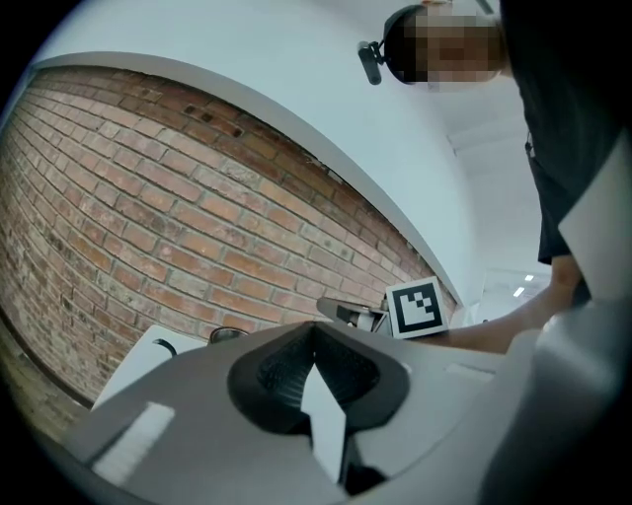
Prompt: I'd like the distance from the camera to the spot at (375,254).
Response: 648 millimeters.

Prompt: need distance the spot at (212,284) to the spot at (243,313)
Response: 122 millimeters.

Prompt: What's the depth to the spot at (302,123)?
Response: 319 millimeters.

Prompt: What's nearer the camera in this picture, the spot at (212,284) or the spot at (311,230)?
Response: The spot at (212,284).

